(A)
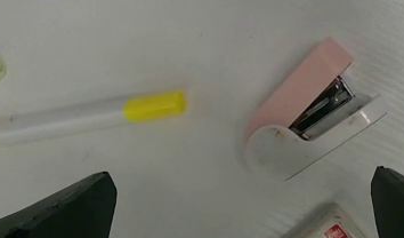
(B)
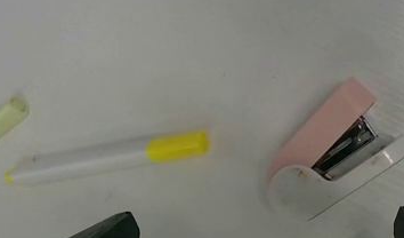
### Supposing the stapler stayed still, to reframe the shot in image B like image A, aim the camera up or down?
down

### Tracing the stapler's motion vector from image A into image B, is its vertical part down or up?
down

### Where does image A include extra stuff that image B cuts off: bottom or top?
bottom

